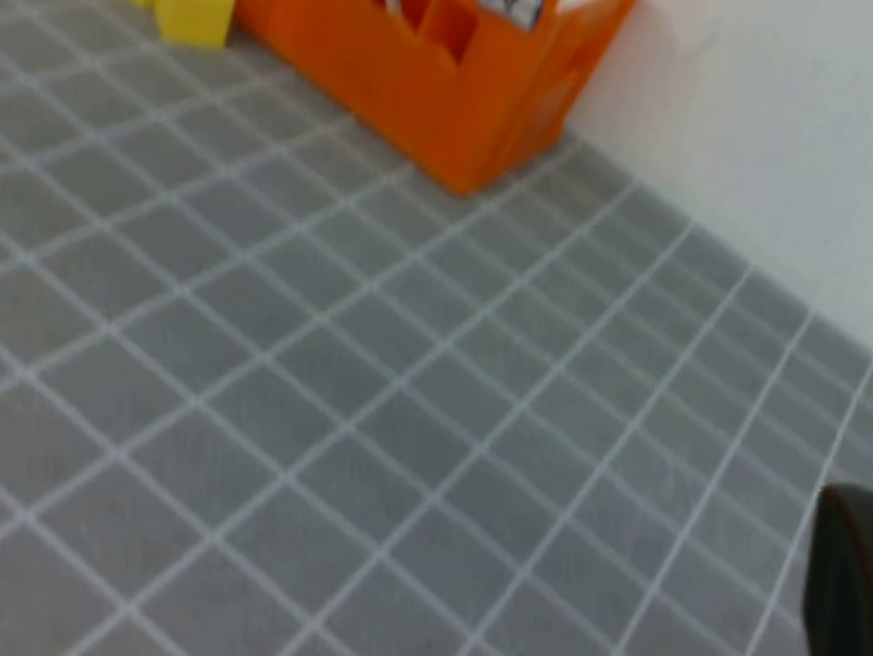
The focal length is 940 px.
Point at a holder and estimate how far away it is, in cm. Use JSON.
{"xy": [428, 40], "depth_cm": 51.9}
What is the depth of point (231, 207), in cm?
46.8
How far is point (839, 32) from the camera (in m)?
0.55
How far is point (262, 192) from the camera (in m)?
0.49
